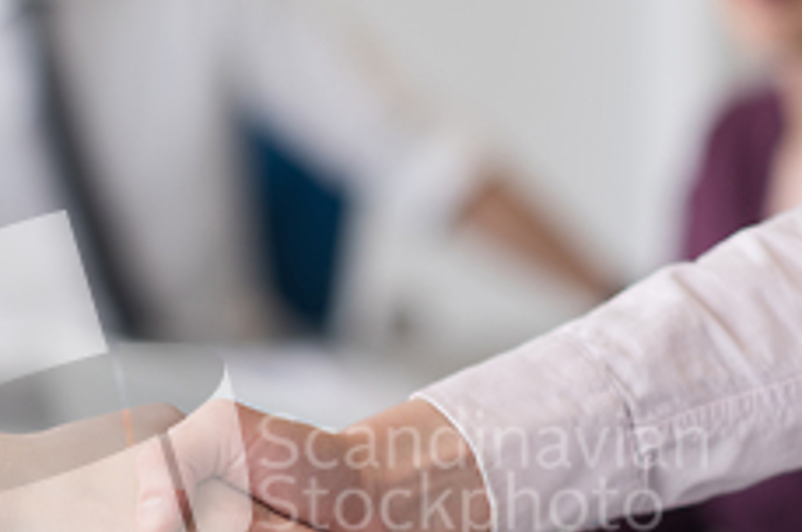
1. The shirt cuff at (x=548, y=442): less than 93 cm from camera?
no
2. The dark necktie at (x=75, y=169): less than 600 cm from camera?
yes
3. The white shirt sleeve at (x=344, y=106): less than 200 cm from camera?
no
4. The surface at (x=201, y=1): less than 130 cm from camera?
no
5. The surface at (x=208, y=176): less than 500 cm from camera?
yes
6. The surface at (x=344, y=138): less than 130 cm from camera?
no
